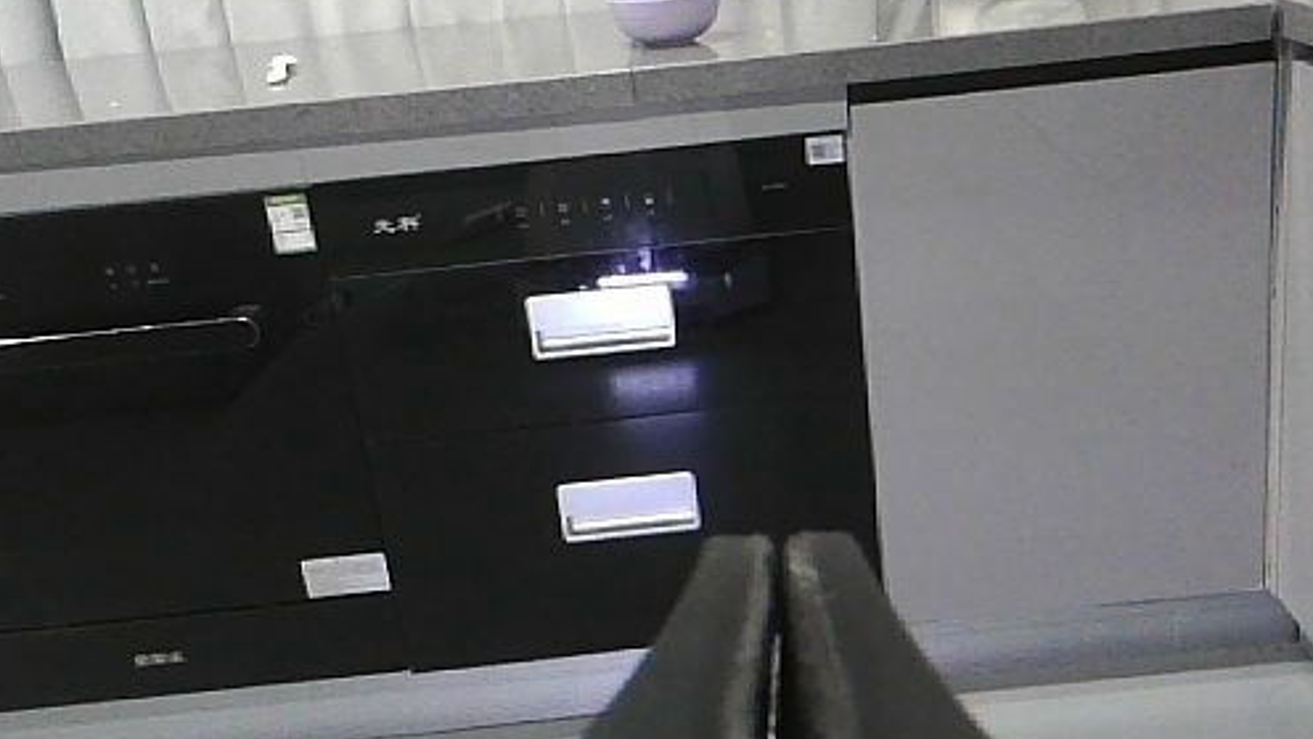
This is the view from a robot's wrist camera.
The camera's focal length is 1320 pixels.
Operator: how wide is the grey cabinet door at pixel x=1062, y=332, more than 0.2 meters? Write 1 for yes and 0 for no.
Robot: 1
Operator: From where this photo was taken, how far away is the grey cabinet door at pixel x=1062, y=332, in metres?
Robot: Around 1.49 meters.
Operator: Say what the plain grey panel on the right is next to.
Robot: It is next to the black appliance with two drawer fronts.
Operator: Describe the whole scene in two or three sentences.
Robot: A grey countertop runs above black built-in appliances and a plain grey panel. One of the appliances has two drawer fronts with shiny rectangular handles, and the other has a long bar handle. The dark jaws of a gripper point up from the bottom of the view.
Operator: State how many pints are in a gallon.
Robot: There are 8 pints in a gallon.
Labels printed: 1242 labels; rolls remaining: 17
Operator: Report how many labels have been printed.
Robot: 1242 labels
